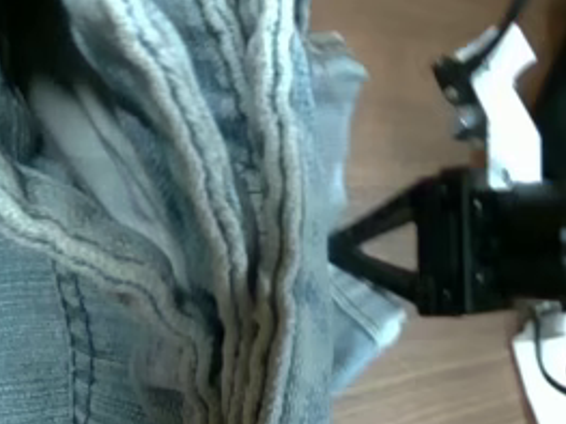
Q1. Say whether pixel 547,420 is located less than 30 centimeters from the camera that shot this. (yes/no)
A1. No.

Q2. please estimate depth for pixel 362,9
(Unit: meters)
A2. 0.441 meters.

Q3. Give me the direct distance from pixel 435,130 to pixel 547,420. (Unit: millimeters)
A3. 223 millimeters.

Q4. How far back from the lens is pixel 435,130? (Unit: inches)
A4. 18.5 inches.

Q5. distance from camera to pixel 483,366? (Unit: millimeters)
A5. 473 millimeters.

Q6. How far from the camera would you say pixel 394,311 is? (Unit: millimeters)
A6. 377 millimeters.

